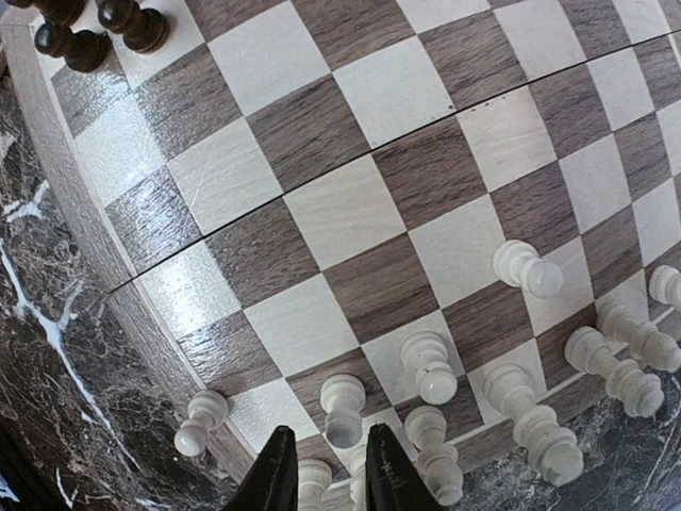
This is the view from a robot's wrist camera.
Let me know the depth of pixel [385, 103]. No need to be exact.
4 in.

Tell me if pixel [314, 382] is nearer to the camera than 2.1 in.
No.

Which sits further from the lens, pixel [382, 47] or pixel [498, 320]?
Pixel [498, 320].

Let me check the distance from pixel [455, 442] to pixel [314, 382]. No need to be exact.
3 in.

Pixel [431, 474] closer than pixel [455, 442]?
Yes.

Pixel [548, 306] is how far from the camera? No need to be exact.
5 in.

